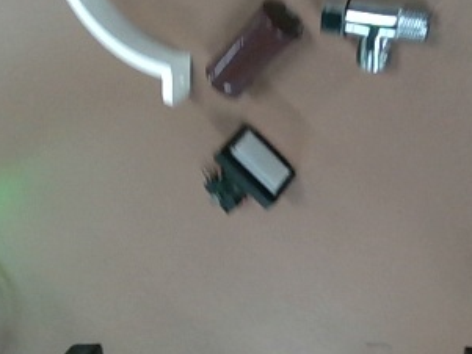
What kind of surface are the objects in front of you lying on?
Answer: A plain, light brown surface
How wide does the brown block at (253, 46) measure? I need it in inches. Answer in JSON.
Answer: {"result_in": 1}
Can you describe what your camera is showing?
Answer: A few small items lie spread out on a plain surface: a curved white piece, a dark reddish-brown cylinder, a shiny T-shaped metal fitting and a small black device with a pale rectangular panel.
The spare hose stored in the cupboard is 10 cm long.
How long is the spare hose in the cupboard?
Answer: 10 cm
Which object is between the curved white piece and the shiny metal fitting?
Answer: A dark reddish-brown cylindrical object is between them.
